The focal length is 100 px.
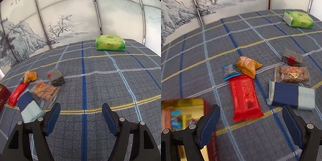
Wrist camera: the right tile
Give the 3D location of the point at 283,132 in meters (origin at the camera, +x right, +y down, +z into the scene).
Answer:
(0.085, 0.111, 0.177)

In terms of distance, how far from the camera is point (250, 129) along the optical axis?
0.192 m

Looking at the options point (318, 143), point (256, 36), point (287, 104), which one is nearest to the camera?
point (318, 143)

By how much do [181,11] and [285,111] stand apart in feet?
2.289

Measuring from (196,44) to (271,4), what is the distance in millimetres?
616

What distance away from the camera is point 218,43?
1.148 feet

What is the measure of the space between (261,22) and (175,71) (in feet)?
1.388

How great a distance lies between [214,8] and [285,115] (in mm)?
680

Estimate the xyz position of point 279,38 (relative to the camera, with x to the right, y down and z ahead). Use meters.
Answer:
(0.139, -0.157, 0.331)

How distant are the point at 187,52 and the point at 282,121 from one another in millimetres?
400

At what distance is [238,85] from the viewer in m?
0.234

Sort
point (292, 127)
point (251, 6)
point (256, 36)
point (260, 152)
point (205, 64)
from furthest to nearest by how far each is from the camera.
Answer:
point (251, 6)
point (256, 36)
point (205, 64)
point (260, 152)
point (292, 127)

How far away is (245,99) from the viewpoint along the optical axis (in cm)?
21.5

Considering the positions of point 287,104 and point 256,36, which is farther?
point 256,36

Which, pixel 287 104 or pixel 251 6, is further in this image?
pixel 251 6

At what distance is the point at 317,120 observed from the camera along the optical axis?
6.83 inches

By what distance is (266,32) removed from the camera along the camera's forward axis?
35.8 cm

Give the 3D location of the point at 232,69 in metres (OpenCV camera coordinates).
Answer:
(-0.021, -0.026, 0.248)

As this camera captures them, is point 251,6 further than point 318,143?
Yes

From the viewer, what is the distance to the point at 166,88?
27.4cm

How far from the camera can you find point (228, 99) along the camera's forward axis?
9.17 inches

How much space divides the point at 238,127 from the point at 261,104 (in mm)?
74

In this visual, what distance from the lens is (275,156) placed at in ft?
0.500
